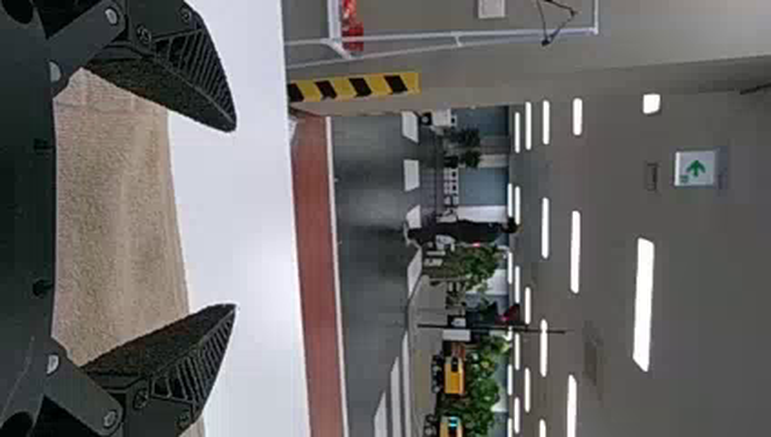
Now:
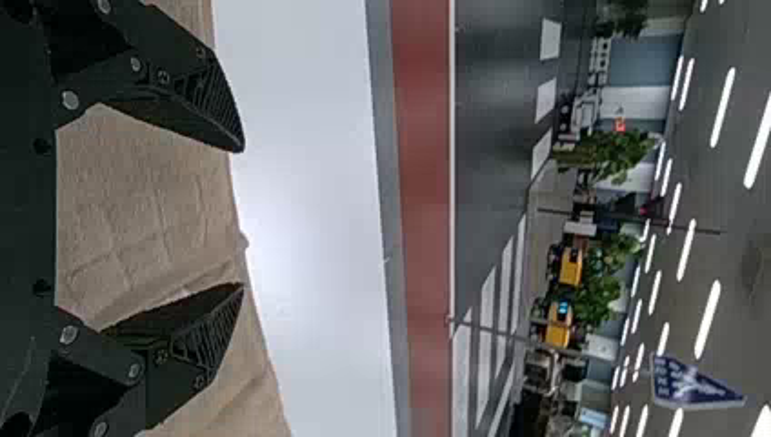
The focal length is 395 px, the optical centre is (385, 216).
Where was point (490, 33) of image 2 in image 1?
[362, 177]
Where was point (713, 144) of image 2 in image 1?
[545, 255]
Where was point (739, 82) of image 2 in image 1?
[552, 207]
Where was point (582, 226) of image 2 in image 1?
[458, 332]
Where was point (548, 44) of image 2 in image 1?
[410, 178]
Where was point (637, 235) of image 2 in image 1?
[504, 335]
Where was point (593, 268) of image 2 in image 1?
[473, 373]
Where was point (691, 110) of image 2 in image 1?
[525, 224]
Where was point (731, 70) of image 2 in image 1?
[545, 199]
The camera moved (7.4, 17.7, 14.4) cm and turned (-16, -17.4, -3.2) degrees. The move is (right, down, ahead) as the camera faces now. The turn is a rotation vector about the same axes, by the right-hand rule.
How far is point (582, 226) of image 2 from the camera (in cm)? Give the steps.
Same point in image 1: (458, 332)
Lens distortion: small
Corrected for the turn = (458, 332) rotated by (16, 17.4, 3.2) degrees = (584, 231)
Parallax in y = 231 - 226 = 5 px, too small to triangulate
Depth by eye ≈ 1240.9 cm
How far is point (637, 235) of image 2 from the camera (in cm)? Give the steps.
Same point in image 1: (504, 335)
Lens distortion: small
Corrected for the turn = (504, 335) rotated by (16, 17.4, 3.2) degrees = (638, 240)
Parallax in y = 240 - 235 = 5 px, too small to triangulate
Depth by eye ≈ 1224.5 cm
